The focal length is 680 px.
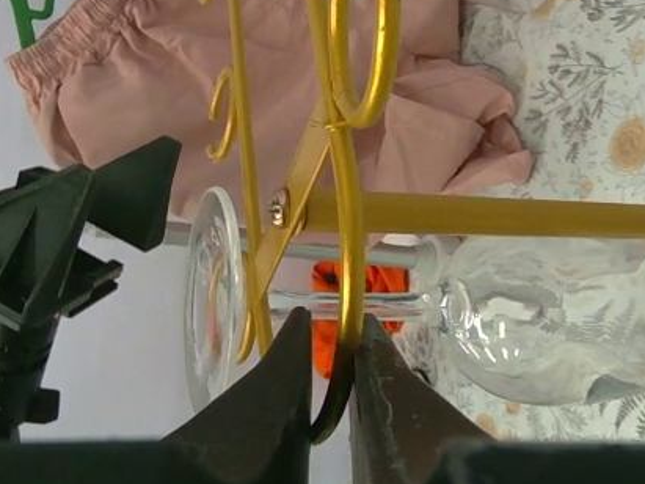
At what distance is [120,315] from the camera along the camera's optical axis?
793 millimetres

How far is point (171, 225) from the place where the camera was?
0.594m

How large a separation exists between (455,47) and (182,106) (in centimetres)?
30.2

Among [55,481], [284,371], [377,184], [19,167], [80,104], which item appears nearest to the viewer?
[55,481]

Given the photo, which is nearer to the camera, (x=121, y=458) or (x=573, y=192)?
(x=121, y=458)

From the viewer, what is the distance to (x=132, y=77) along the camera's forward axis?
552 millimetres

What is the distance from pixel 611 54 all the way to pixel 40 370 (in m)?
0.461

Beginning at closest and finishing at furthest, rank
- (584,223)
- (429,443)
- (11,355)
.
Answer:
(429,443)
(584,223)
(11,355)

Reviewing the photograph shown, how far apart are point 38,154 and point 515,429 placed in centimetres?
55.7

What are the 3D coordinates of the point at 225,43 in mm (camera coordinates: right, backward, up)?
(-84, -587, 172)

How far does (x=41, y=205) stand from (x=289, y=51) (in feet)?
1.141

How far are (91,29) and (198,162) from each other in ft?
0.441

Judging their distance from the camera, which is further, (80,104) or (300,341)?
(80,104)

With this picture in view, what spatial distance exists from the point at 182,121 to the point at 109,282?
200 millimetres

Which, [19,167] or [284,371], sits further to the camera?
[19,167]

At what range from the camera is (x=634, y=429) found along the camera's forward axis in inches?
18.41

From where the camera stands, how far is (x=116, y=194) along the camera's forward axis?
42.7 cm

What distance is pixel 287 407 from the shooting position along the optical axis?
9.0 cm

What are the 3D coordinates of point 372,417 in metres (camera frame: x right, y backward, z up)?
(0.007, -0.088, -0.023)

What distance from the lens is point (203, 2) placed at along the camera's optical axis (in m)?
0.574

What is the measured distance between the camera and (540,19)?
59.1 centimetres

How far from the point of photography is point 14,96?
0.716 meters

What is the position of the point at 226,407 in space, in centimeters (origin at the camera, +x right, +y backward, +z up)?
(-1.2, -8.9, -2.2)
